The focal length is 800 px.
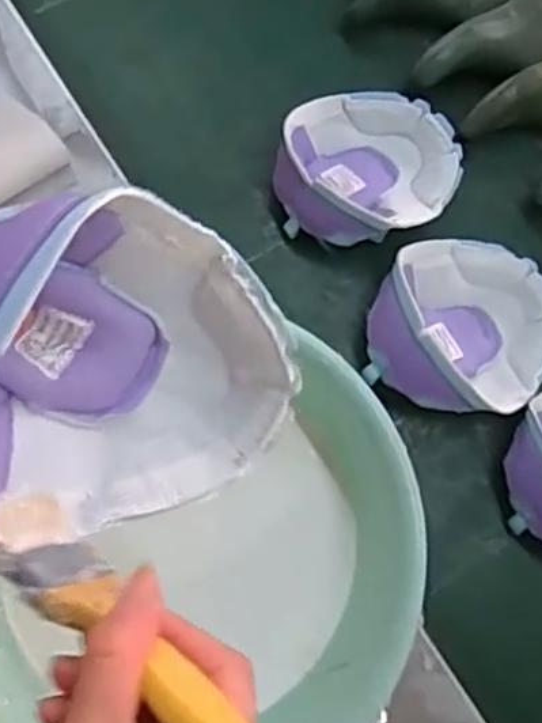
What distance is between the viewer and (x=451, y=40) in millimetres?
679

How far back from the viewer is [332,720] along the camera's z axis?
519 millimetres

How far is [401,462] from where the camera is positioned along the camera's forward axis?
531 mm

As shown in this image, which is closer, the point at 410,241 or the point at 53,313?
the point at 53,313

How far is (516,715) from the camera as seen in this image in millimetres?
659

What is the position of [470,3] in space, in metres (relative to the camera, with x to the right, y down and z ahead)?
(0.186, -0.332, 0.712)

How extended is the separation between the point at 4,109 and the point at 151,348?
16.23 inches

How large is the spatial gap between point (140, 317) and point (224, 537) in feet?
1.303

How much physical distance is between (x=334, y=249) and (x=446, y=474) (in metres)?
0.210

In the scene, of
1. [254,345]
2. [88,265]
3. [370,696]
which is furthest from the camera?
[370,696]

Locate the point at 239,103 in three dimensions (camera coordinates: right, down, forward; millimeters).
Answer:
(-29, -239, 724)

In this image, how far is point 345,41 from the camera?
0.743 m

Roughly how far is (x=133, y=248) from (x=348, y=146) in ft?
1.366

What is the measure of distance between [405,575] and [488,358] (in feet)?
0.700

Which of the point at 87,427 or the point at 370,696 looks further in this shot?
the point at 370,696

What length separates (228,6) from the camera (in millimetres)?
735

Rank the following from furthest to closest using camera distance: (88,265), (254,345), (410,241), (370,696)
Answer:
(410,241), (370,696), (254,345), (88,265)

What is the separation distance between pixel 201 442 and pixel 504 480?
0.358 metres

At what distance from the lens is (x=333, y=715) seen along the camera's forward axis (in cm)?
52.1

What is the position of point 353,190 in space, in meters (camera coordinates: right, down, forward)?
(0.069, -0.143, 0.657)

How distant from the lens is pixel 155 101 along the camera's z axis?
713 millimetres

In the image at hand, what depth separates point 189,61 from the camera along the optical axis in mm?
727
